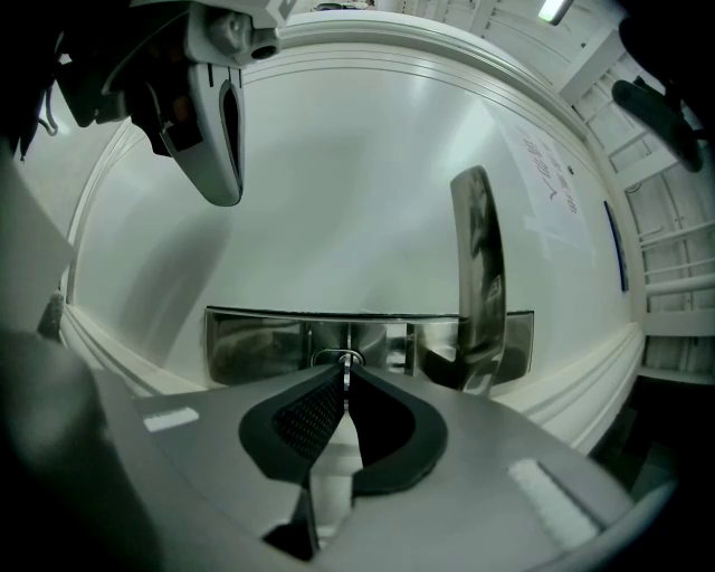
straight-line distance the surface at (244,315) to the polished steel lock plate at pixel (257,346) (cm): 3
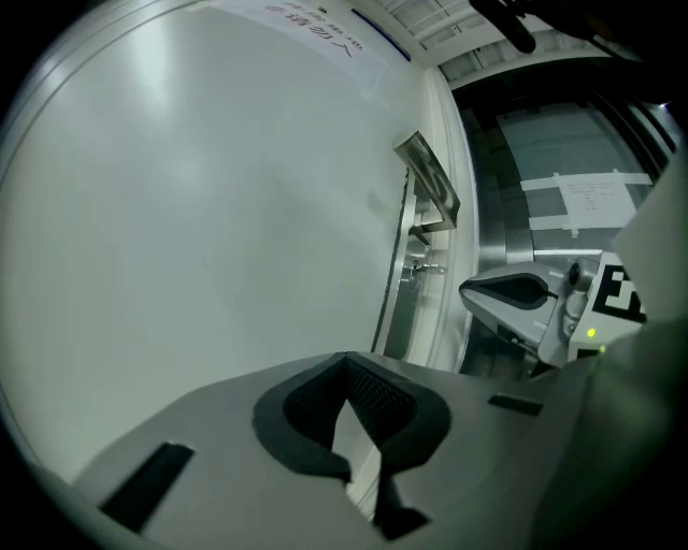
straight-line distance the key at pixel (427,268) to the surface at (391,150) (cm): 17
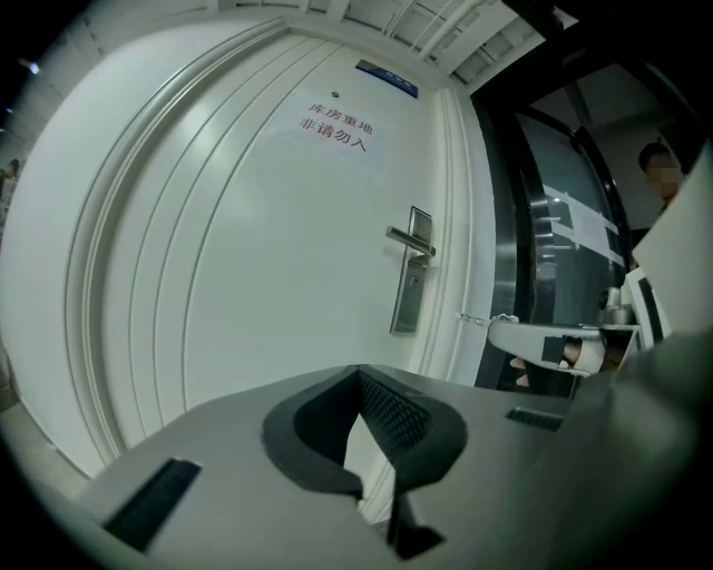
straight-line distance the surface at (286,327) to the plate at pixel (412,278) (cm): 30
